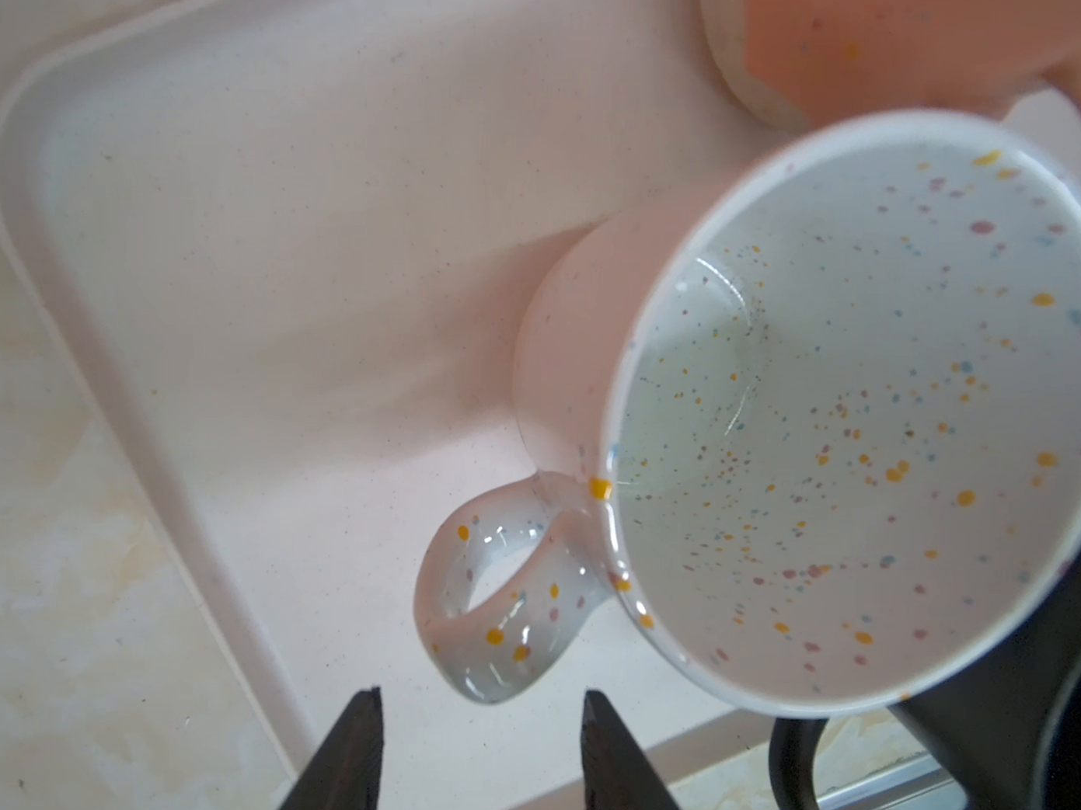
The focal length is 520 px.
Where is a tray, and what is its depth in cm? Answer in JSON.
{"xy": [297, 179], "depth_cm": 14.7}
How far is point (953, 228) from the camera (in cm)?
8.9
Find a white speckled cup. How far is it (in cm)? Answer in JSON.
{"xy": [706, 344], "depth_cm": 16.8}
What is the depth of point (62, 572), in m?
0.165
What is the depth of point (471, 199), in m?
0.153
